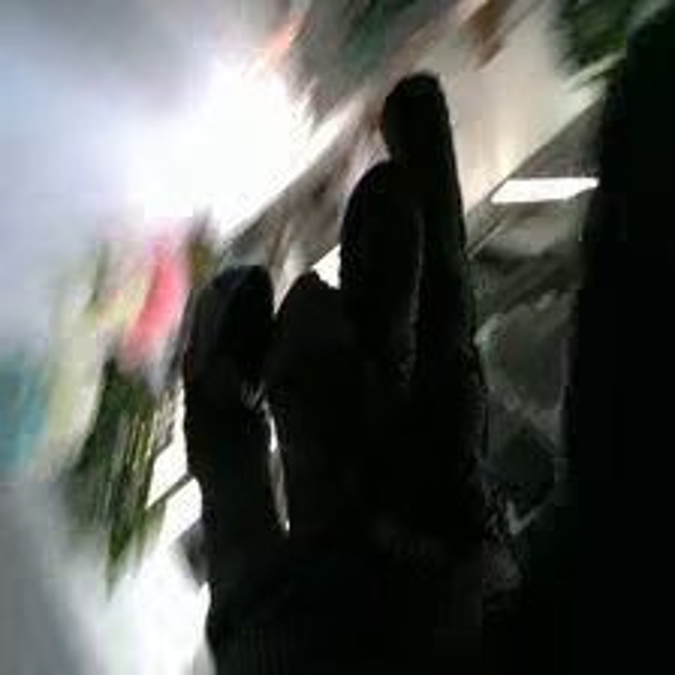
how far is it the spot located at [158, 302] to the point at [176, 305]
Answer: My estimate is 0.5 inches.
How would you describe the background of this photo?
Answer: It is a blurry scene with a very bright, glaring light and streaks of colour.
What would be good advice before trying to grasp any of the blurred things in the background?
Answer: Hold the camera still and get a clear view first, then approach slowly and grip gently.
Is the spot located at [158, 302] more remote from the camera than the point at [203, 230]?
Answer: no
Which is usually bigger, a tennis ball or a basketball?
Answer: A basketball is bigger than a tennis ball.
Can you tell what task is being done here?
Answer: No clear task can be made out, as the view is blurred and mostly blocked by dark finger-like shapes.
